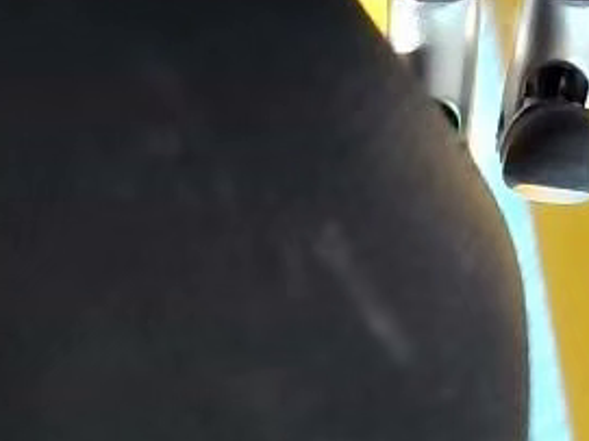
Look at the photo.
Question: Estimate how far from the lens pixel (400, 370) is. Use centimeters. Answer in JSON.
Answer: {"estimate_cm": 7.1}

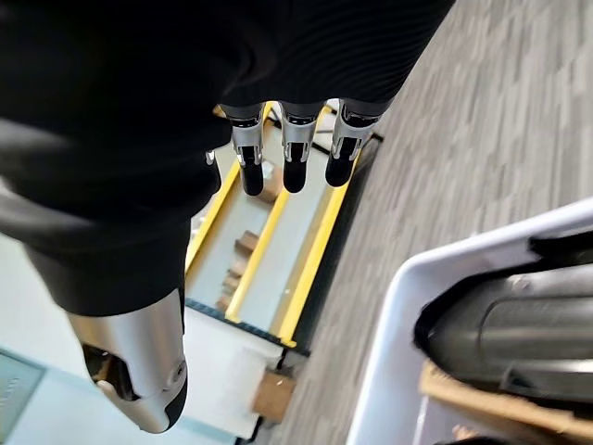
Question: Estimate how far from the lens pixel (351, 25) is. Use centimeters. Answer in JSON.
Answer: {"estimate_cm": 6.7}

